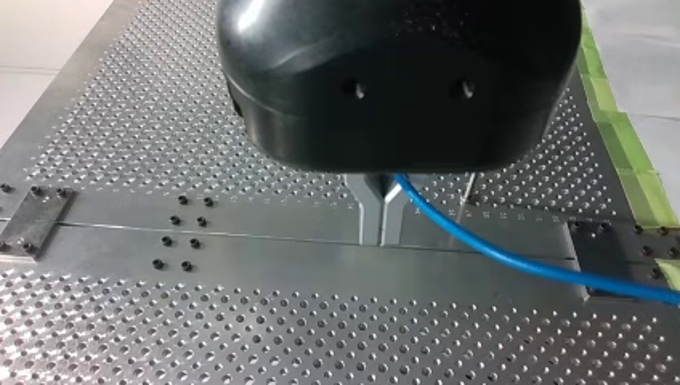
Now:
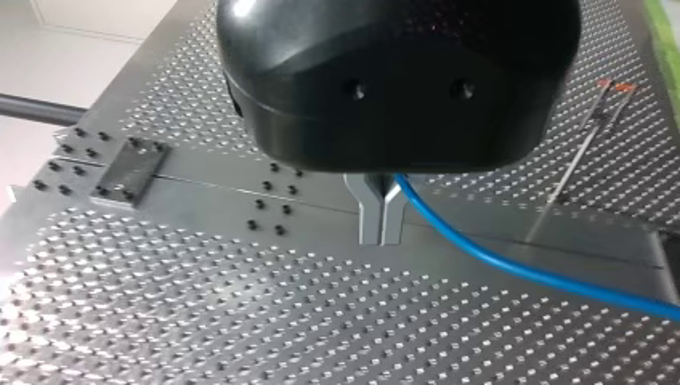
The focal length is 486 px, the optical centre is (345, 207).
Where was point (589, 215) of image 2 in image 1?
[501, 213]
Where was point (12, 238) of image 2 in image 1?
out of view
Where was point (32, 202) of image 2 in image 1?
out of view
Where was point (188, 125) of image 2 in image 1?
[95, 166]
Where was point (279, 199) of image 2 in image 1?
[188, 234]
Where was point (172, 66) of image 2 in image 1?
[79, 106]
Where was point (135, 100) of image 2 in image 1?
[40, 146]
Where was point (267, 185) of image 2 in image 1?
[174, 220]
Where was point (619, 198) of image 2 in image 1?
[532, 191]
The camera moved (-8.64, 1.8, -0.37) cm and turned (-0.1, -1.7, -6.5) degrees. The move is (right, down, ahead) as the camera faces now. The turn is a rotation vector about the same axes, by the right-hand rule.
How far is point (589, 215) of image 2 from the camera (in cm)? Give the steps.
Same point in image 1: (501, 213)
Lens distortion: small
With the camera's turn undone = (501, 213) rotated by (0.1, 1.7, 6.5) degrees = (515, 231)
Parallax in x = 515 − 589 = -74 px
Pixels from centre = 515 − 345 = 170 px
Depth = (focal length × move right − pixels from centre × move ahead) ÷ parallax = (486 × (-8.64) − 170 × (-0.37)) ÷ (-74) = (-4199.04 − (-62.9)) ÷ (-74) = -4136.14 ÷ (-74) = 55.9 cm
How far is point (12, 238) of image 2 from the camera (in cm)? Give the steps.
Same point in image 1: out of view, so can't triangulate
Estimated depth ≈ 49.5 cm
